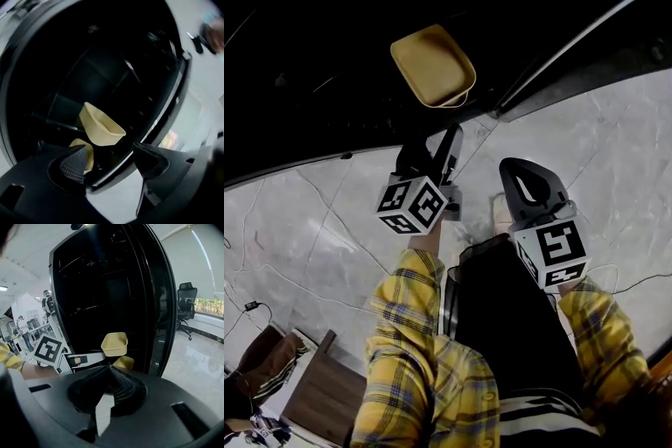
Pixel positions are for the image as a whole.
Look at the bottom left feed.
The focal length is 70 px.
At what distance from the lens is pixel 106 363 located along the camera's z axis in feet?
1.433

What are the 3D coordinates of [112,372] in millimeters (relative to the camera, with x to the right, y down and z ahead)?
(1, 57, 96)

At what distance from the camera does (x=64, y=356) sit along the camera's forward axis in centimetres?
12.5

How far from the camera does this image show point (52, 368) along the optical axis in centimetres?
10.1

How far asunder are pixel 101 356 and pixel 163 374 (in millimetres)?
622

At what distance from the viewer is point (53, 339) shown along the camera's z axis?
122 millimetres

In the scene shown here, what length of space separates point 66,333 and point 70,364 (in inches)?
5.23

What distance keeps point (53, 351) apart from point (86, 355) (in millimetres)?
83

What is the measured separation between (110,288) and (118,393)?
42.6 centimetres

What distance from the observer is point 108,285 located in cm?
31.3

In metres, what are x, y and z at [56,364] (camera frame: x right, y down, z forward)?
(-0.114, 0.059, 0.106)

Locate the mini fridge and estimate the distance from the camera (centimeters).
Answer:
[97,293], 34.7 centimeters

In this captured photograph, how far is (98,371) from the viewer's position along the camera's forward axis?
86mm

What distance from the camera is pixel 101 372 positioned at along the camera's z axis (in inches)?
3.42

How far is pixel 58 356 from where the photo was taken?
0.115 m
